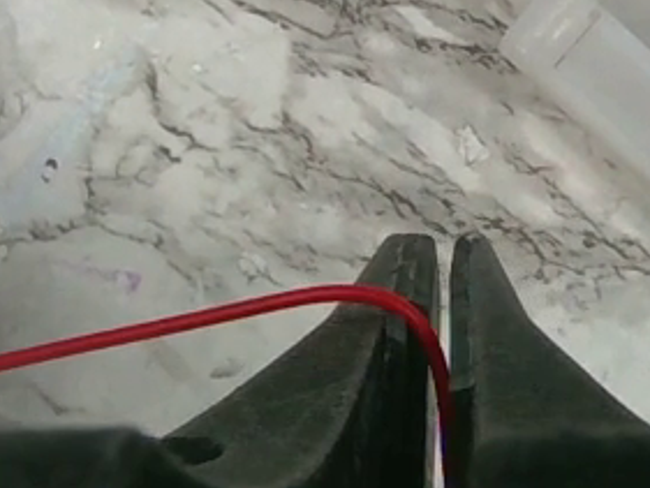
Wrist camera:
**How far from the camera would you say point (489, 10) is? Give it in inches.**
11.1 inches

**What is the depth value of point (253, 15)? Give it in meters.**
0.287 meters

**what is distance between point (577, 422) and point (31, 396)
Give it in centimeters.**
22.7 centimeters

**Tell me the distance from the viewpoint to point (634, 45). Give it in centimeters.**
23.5 centimeters

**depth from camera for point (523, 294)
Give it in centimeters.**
27.8 centimeters

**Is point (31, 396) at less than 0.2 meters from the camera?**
no

